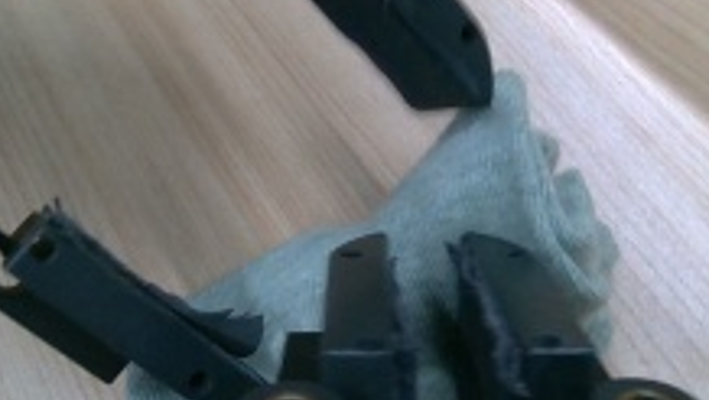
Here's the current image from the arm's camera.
[request] What's the z-distance of the spot at pixel (99, 261) from the camera (centimetres)? Digits only.
[reply] 9.1
[request] Depth estimate for the spot at pixel (265, 229), please. Give it in centimetres. Digits only.
[reply] 15.5
[request] The spot at pixel (50, 118) — depth (centimetres)? Digits only.
[reply] 18.2
[request] What's the z-distance of the spot at pixel (466, 50) from the camera (centimetres)? Digits only.
[reply] 11.4
[request] what depth is the spot at pixel (541, 128) at
Give it in centimetres. Digits only.
[reply] 15.4
[request] What's the range from the camera to the spot at pixel (118, 154) (centimetres)? Digits only.
[reply] 17.2
[request] how far away is the spot at pixel (281, 229) from the camera in this shot
Give it in centimetres. Digits only.
[reply] 15.4
[request] I need the actual distance from the spot at pixel (50, 118) to the spot at pixel (466, 50), not the on-screen one. Give it in centimetres. Digits only.
[reply] 11.7
